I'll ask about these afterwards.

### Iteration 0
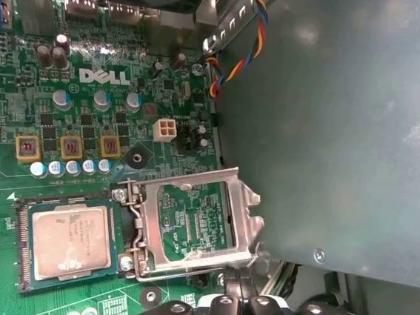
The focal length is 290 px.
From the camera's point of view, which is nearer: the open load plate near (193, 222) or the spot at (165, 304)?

The spot at (165, 304) sits closer.

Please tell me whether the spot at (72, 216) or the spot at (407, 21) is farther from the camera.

The more distant is the spot at (72, 216).

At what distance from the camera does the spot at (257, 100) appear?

Looks like 160 mm.


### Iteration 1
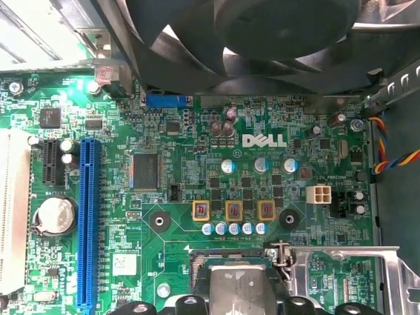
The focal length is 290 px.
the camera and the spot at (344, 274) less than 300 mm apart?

Yes.

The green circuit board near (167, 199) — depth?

The camera is 168 mm from the green circuit board near (167, 199).

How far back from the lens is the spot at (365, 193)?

Close to 169 mm.

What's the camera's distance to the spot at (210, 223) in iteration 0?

Depth: 176 mm.

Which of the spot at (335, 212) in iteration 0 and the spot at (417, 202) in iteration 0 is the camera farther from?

My answer is the spot at (335, 212) in iteration 0.

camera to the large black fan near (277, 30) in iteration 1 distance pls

78 mm from the camera.

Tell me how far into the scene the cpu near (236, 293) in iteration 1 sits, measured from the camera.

Looks like 137 mm.

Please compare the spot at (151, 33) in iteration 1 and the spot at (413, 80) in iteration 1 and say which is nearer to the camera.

The spot at (151, 33) in iteration 1 is closer.

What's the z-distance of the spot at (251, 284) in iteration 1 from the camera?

The camera is 138 mm from the spot at (251, 284) in iteration 1.

